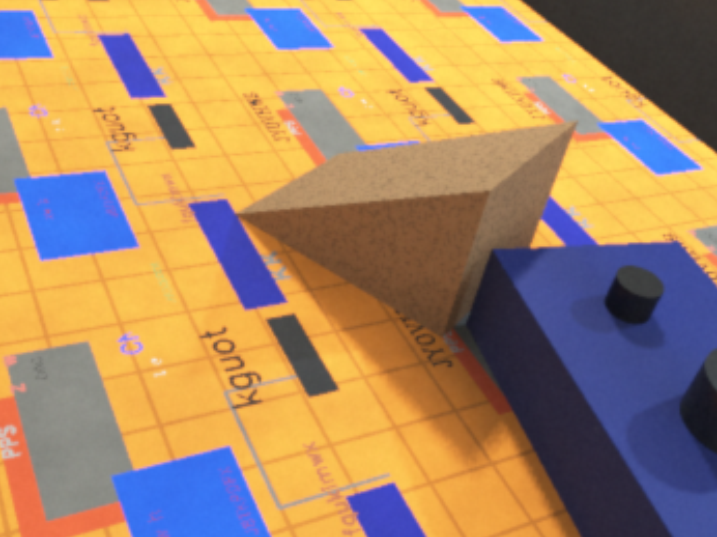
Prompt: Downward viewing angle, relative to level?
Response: 38 deg

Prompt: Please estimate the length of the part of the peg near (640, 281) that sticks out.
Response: 0.8 inches

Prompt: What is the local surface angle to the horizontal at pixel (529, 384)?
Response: 90 deg

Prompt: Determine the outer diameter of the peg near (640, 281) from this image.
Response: 1.1 inches

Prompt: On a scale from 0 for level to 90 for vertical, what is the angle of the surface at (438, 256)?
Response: 90 deg

